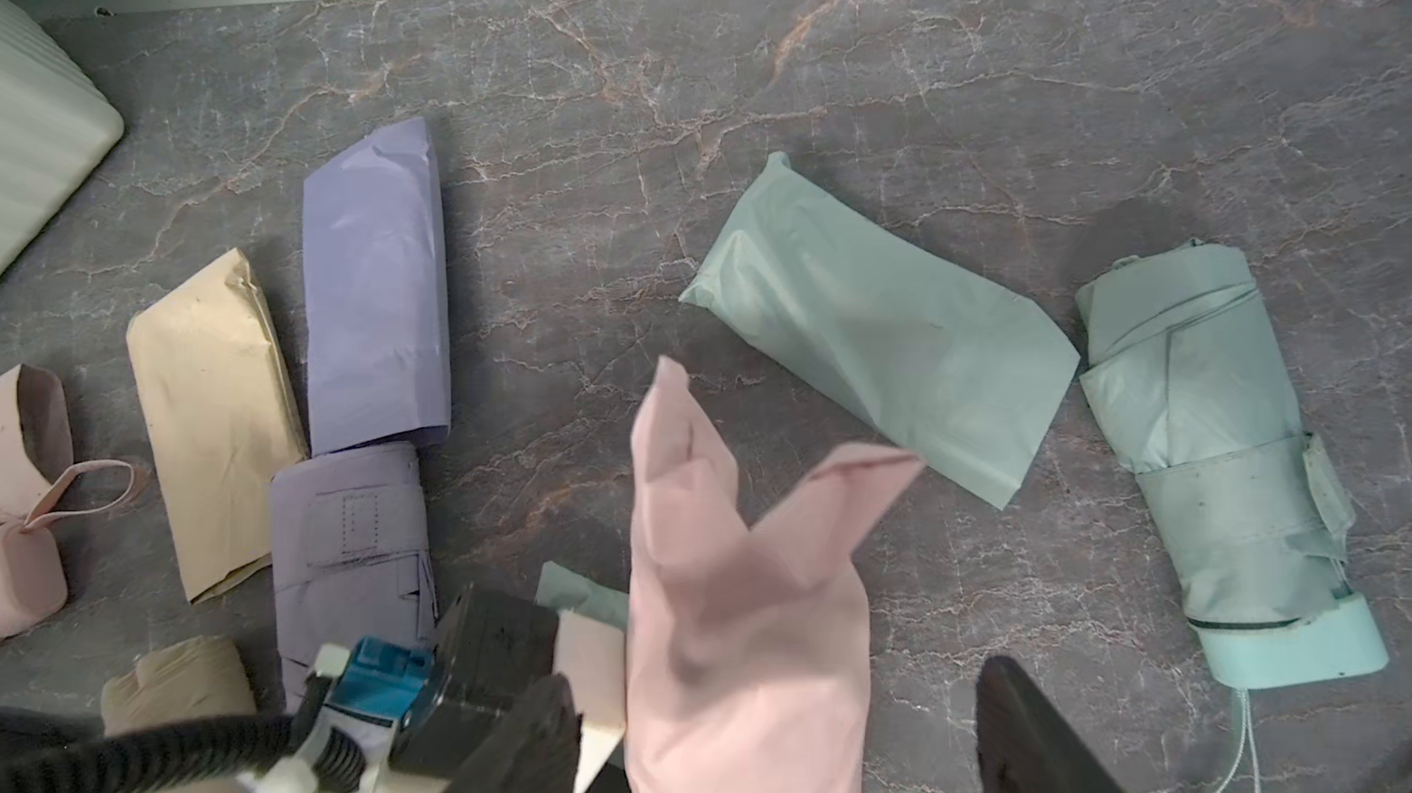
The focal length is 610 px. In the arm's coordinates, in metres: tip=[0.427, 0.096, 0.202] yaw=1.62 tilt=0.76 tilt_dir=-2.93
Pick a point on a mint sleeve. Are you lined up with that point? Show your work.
Mint sleeve: pixel (877, 341)
Spot straight below the gripper: (834, 625)
Gap right in the image: about 0.024 m
Gap up in the image: about 0.116 m
Image right, in the arm's axes = (cos(yaw), sin(yaw)) = (cos(1.62), sin(1.62)) = (-0.049, 0.999)
Image up, in the arm's axes = (-sin(yaw), cos(yaw)) = (-0.999, -0.049)
Move = gap right * image right + gap up * image up = 0.024 * (-0.049, 0.999) + 0.116 * (-0.999, -0.049) = (-0.117, 0.018) m
New position = tip + move = (0.427, 0.096) + (-0.117, 0.018) = (0.310, 0.114) m
Length of the move = sqrt((-0.117)^2 + 0.018^2) = 0.118 m
Lined up (within 0.02 m)? 0.118 >= 0.02, so no
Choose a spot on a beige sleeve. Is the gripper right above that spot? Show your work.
Beige sleeve: pixel (211, 406)
Spot straight below the gripper: (834, 625)
Gap right in the image: about -0.335 m
Gap up in the image: about 0.101 m
Image right, in the arm's axes = (cos(yaw), sin(yaw)) = (cos(1.62), sin(1.62)) = (-0.049, 0.999)
Image up, in the arm's axes = (-sin(yaw), cos(yaw)) = (-0.999, -0.049)
Move = gap right * image right + gap up * image up = -0.335 * (-0.049, 0.999) + 0.101 * (-0.999, -0.049) = (-0.084, -0.340) m
New position = tip + move = (0.427, 0.096) + (-0.084, -0.340) = (0.343, -0.244) m
Length of the move = sqrt((-0.084)^2 + (-0.340)^2) = 0.350 m
Lined up (within 0.02 m)? 0.350 >= 0.02, so no
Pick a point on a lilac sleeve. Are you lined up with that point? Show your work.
Lilac sleeve: pixel (376, 284)
Spot straight below the gripper: (834, 625)
Gap right in the image: about -0.236 m
Gap up in the image: about 0.157 m
Image right, in the arm's axes = (cos(yaw), sin(yaw)) = (cos(1.62), sin(1.62)) = (-0.049, 0.999)
Image up, in the arm's axes = (-sin(yaw), cos(yaw)) = (-0.999, -0.049)
Move = gap right * image right + gap up * image up = -0.236 * (-0.049, 0.999) + 0.157 * (-0.999, -0.049) = (-0.145, -0.243) m
New position = tip + move = (0.427, 0.096) + (-0.145, -0.243) = (0.282, -0.147) m
Length of the move = sqrt((-0.145)^2 + (-0.243)^2) = 0.283 m
Lined up (within 0.02 m)? 0.283 >= 0.02, so no
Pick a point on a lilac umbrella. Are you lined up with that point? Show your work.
Lilac umbrella: pixel (347, 548)
Spot straight below the gripper: (834, 625)
Gap right in the image: about -0.224 m
Gap up in the image: about 0.030 m
Image right, in the arm's axes = (cos(yaw), sin(yaw)) = (cos(1.62), sin(1.62)) = (-0.049, 0.999)
Image up, in the arm's axes = (-sin(yaw), cos(yaw)) = (-0.999, -0.049)
Move = gap right * image right + gap up * image up = -0.224 * (-0.049, 0.999) + 0.030 * (-0.999, -0.049) = (-0.019, -0.225) m
New position = tip + move = (0.427, 0.096) + (-0.019, -0.225) = (0.408, -0.129) m
Length of the move = sqrt((-0.019)^2 + (-0.225)^2) = 0.226 m
Lined up (within 0.02 m)? 0.226 >= 0.02, so no
